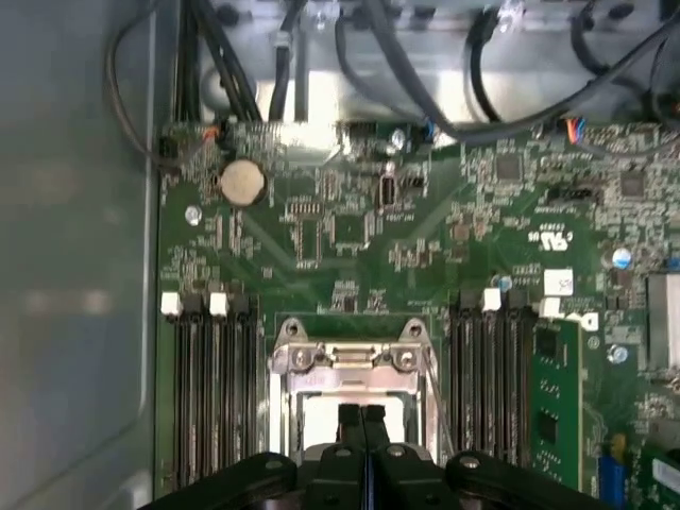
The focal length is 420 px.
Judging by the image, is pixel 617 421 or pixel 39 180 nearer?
pixel 39 180

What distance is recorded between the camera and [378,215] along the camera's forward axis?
0.19 metres

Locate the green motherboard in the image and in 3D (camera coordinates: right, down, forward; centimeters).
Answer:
(425, 243), at (4.0, -0.7, 19.3)

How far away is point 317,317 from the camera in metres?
0.19

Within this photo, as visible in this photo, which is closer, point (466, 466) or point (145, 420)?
point (466, 466)

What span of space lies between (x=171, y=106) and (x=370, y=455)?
18.2cm

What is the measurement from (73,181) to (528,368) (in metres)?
0.19

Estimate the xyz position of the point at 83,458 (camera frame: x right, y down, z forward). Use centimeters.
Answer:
(-8.7, 6.8, 14.3)

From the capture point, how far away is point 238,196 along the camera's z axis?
7.45 inches

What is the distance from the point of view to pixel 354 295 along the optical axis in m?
0.19

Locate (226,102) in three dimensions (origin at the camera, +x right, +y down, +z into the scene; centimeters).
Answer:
(-5.6, -7.9, 21.2)

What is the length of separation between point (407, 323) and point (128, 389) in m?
0.12

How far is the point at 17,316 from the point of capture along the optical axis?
112 mm

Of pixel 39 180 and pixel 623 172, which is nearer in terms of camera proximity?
pixel 39 180

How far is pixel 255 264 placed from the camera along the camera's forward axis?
0.634 feet

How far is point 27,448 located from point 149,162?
0.12 metres

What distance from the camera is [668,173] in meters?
0.19

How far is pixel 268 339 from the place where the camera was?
19.1 cm
